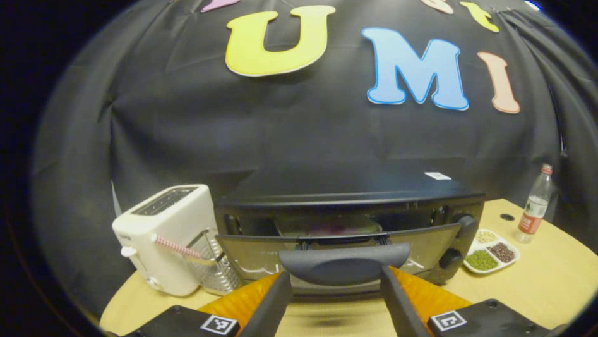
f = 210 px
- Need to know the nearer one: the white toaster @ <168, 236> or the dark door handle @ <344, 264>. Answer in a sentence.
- Between the white toaster @ <168, 236> and the dark door handle @ <344, 264>, the one that comes first in depth is the dark door handle.
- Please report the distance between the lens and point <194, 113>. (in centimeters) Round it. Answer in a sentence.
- The depth of point <194, 113> is 57cm.
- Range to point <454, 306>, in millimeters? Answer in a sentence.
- Seen from the camera, point <454, 306> lies at a depth of 55mm.
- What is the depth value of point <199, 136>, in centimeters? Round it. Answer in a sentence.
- Point <199, 136> appears at a camera distance of 59cm.
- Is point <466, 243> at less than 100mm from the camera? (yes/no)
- No.
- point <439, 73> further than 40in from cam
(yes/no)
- No.
